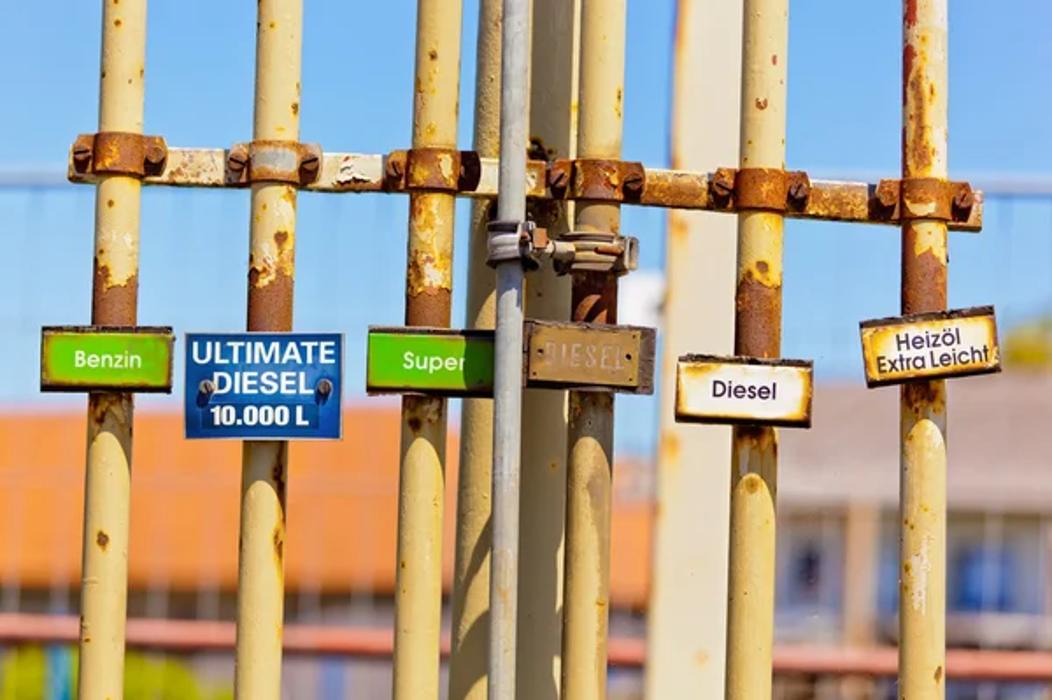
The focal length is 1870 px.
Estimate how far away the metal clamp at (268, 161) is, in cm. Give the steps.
Endpoints: (226, 162), (321, 164)
Real size ~ 19.5 cm
Apparent size = sqrt((321 - 226)**2 + (164 - 162)**2) = 95 px
Distance from the camera = focal length * real size / apparent size = 1870 * 19.5 / 95 = 383.8 cm
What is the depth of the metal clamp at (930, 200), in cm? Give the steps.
Endpoints: (875, 197), (975, 198)
Real size ~ 20.5 cm
Apparent size = sqrt((975 - 875)**2 + (198 - 197)**2) = 100 px
Distance from the camera = focal length * real size / apparent size = 1870 * 20.5 / 100 = 383.4 cm
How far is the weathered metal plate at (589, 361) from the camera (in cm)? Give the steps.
Endpoints: (523, 352), (654, 361)
Real size ~ 26.3 cm
Apparent size = sqrt((654 - 523)**2 + (361 - 352)**2) = 131 px
Distance from the camera = focal length * real size / apparent size = 1870 * 26.3 / 131 = 375.4 cm
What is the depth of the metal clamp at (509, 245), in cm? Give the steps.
Endpoints: (486, 249), (536, 250)
Real size ~ 9.6 cm
Apparent size = sqrt((536 - 486)**2 + (250 - 249)**2) = 50 px
Distance from the camera = focal length * real size / apparent size = 1870 * 9.6 / 50 = 359.0 cm
